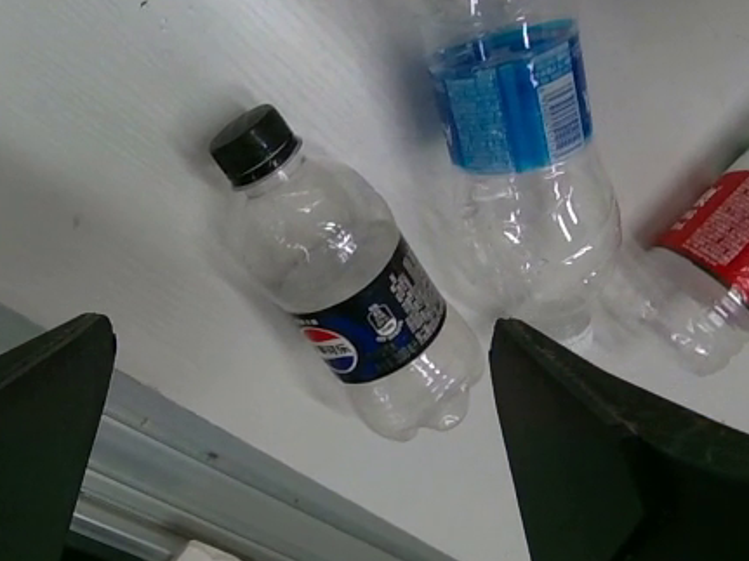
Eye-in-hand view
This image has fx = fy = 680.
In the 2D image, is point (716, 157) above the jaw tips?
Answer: Yes.
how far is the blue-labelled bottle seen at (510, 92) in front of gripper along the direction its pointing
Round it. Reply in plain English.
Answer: The fingertips would come level with the blue-labelled bottle seen at (510, 92) after a forward move of 12 cm.
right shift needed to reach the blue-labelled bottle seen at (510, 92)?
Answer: yes
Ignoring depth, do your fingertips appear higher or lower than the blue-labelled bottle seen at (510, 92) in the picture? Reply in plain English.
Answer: In the picture, the fingertips appear lower than the blue-labelled bottle seen at (510, 92).
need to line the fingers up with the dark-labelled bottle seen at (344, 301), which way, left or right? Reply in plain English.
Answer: The dark-labelled bottle seen at (344, 301) is positioned to the gripper's right.
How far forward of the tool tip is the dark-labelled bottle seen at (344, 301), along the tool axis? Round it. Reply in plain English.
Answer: For the fingertips to be even with the dark-labelled bottle seen at (344, 301), the arm must advance 7 cm.
